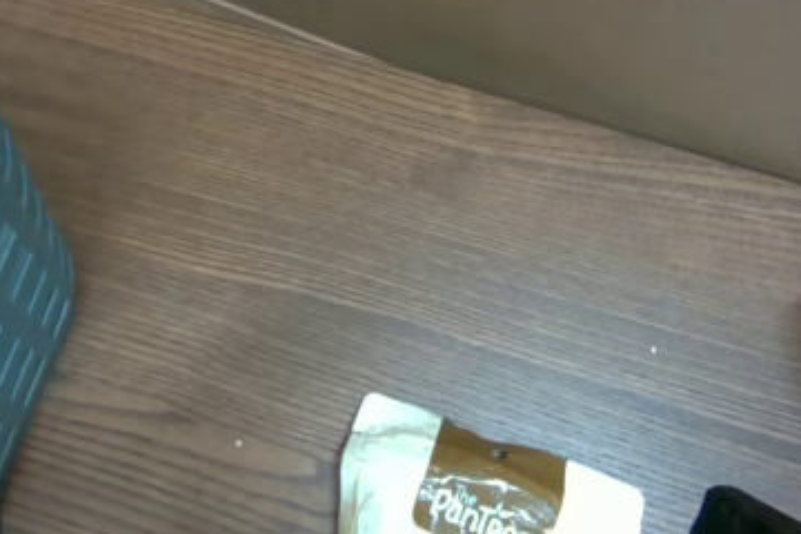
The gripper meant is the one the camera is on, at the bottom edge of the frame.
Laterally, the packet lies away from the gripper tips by 3.1 in to the right.
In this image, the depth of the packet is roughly 14.2 in.
